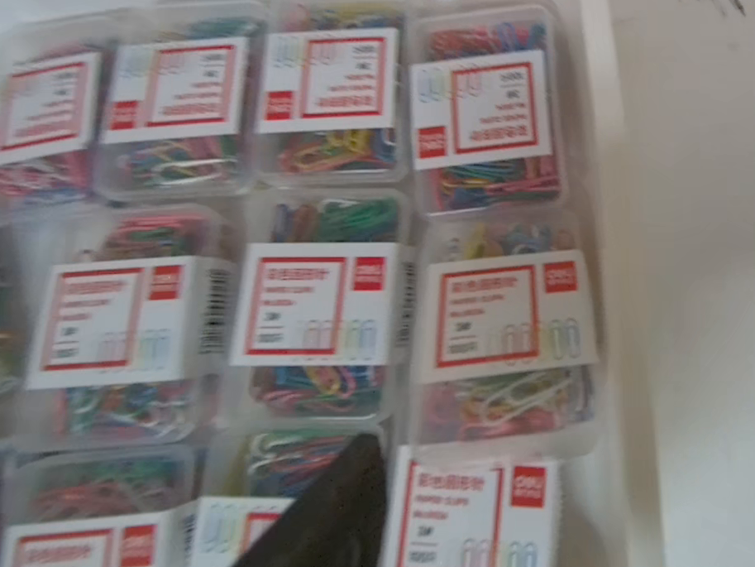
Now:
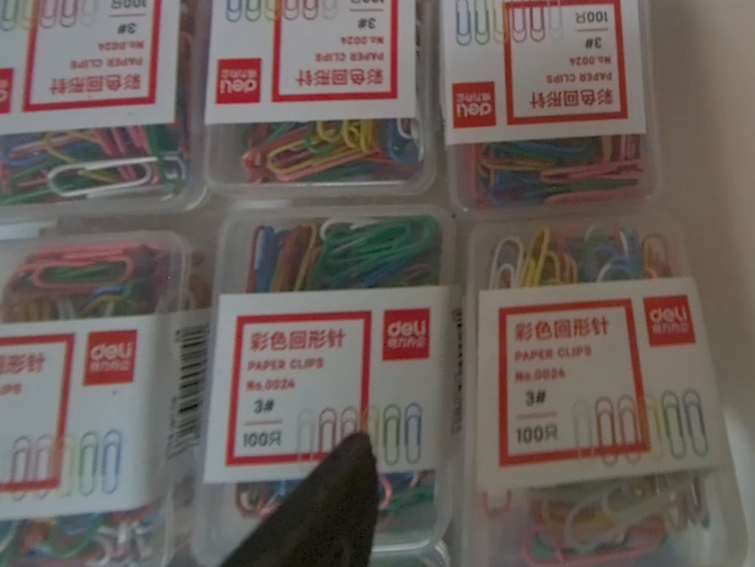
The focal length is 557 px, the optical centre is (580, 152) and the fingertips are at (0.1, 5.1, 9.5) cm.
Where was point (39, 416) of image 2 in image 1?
[118, 319]
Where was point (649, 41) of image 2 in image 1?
[555, 90]
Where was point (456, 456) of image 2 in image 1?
[403, 360]
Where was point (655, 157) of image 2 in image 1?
[561, 171]
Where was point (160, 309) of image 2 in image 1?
[198, 254]
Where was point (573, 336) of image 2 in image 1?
[491, 289]
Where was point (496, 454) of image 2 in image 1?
[433, 361]
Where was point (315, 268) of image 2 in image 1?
[315, 232]
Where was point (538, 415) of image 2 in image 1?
[464, 337]
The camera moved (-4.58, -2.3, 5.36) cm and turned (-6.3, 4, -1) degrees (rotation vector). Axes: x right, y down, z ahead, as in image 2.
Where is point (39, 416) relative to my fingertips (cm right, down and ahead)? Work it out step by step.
Same point in image 1: (118, 319)
Lens distortion: small
Without the rotation = (118, 319) rotated by (6.3, -4, 1) degrees = (60, 254)
Parallax in y = 254 − 416 = -162 px
Pixels from centre = 254 − 152 = 102 px
Depth = (focal length × move down − pixels from centre × move ahead) ÷ parallax = (557 × (-2.3) − 102 × 5.36) ÷ (-162) = (-1281.1 − 546.72) ÷ (-162) = -1827.82 ÷ (-162) = 11.3 cm
Right of the camera ≈ -11.0 cm
Down from the camera ≈ 5.0 cm
From the fingertips = (right, down, depth) − fingertips = (-11.0, 5.0, 11.3) − (0.1, 5.1, 9.5) = (-11.1, -0.1, 1.8) cm
Would the fingertips close on that exact spot? no
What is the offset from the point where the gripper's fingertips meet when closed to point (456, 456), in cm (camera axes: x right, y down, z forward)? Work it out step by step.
Same point in image 1: (403, 360)
Lens distortion: small
Without the rotation = (403, 360) rotated by (6.3, -4, 1) degrees = (363, 294)
Parallax in y = 294 − 456 = -162 px
Pixels from centre = 294 − 152 = 142 px
Depth = (focal length × move down − pixels from centre × move ahead) ÷ parallax = (557 × (-2.3) − 142 × 5.36) ÷ (-162) = (-1281.1 − 761.12) ÷ (-162) = -2042.22 ÷ (-162) = 12.6 cm
Right of the camera ≈ -2.8 cm
Down from the camera ≈ 6.4 cm
From the fingertips = (right, down, depth) − fingertips = (-2.8, 6.4, 12.6) − (0.1, 5.1, 9.5) = (-2.9, 1.3, 3.1) cm
Would the fingertips close on that exact spot? no
